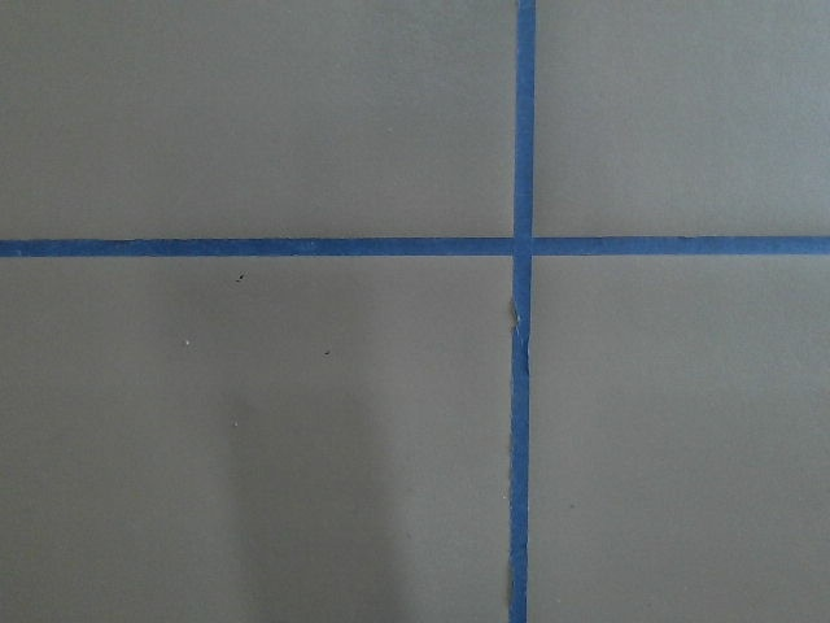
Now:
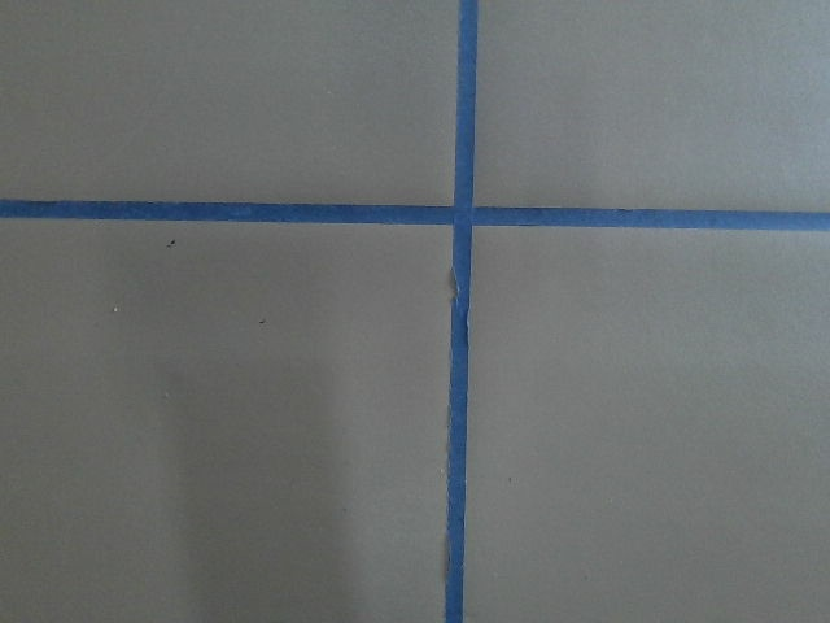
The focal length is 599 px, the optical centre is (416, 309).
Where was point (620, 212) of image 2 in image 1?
[680, 239]
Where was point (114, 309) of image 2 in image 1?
[186, 342]
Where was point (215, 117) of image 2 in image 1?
[281, 156]
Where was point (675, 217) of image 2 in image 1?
[736, 243]
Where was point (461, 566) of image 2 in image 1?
[524, 592]
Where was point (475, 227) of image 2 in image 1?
[535, 258]
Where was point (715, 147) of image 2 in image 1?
[776, 173]
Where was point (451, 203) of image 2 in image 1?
[511, 234]
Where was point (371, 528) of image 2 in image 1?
[435, 554]
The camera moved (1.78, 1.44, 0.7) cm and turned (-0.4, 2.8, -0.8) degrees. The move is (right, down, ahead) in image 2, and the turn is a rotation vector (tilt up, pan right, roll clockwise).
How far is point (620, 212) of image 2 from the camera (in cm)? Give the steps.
Match in image 1: (680, 239)
Lens distortion: small
With the camera's turn undone = (680, 239) rotated by (0.4, -2.8, 0.8) degrees = (647, 240)
Parallax in y = 240 - 212 = 28 px
Pixels from centre = 240 - 309 = -69 px
Depth = (focal length · move down - pixels from centre · move ahead) / parallax = (599 · 1.44 - (-69) · 0.7) / 28 = (862.56 - (-48.3)) / 28 = 910.86 / 28 = 32.5 cm
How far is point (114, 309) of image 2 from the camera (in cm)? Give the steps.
Match in image 1: (186, 342)
Lens distortion: small
With the camera's turn undone = (186, 342) rotated by (0.4, -2.8, 0.8) degrees = (151, 335)
Parallax in x = 151 - 114 = 37 px
Pixels from centre = 151 - 416 = -265 px
Depth = (focal length · move right - pixels from centre · move ahead) / parallax = (599 · 1.78 - (-265) · 0.7) / 37 = (1066.22 - (-185.5)) / 37 = 1251.72 / 37 = 33.8 cm
